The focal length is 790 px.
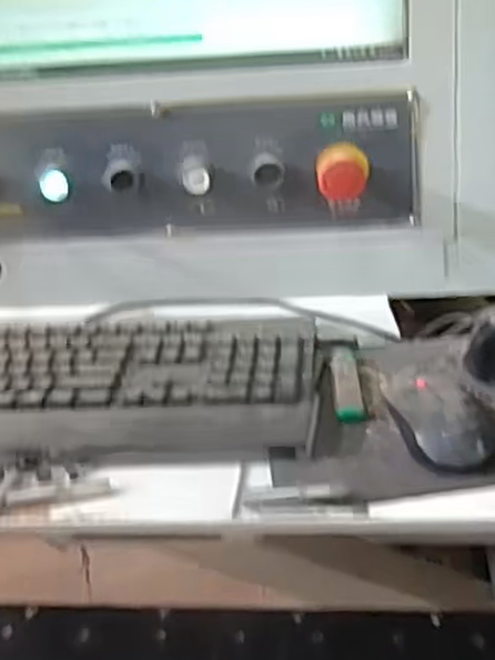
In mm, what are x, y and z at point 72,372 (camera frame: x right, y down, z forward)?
(-145, 32, 687)

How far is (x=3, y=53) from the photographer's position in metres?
0.673

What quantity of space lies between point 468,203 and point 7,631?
1.865 feet

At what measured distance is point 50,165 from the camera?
2.329 ft

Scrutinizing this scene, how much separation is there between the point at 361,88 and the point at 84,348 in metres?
0.332

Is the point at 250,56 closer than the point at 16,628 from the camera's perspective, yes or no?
Yes

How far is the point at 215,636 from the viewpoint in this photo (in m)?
0.765

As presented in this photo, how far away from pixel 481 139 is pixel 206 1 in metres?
0.260

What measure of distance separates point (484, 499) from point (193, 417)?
22.2 cm

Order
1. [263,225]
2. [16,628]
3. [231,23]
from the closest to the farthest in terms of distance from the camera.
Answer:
[231,23]
[263,225]
[16,628]

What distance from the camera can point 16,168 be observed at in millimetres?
717

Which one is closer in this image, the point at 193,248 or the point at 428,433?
the point at 428,433

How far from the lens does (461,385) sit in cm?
65.1

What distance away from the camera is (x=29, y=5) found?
64.8 centimetres

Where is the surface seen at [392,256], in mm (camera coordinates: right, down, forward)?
(134, -69, 722)

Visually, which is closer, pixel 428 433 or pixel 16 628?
pixel 428 433

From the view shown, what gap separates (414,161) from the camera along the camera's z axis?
2.205ft

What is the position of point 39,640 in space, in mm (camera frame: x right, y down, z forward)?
(-185, 272, 777)

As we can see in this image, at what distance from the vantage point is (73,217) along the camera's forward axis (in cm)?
73.8

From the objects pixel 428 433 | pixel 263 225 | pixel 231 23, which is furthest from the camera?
pixel 263 225

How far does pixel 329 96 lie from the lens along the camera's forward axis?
25.73 inches

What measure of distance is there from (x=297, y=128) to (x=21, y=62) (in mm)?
247

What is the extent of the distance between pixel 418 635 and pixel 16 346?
0.440 m
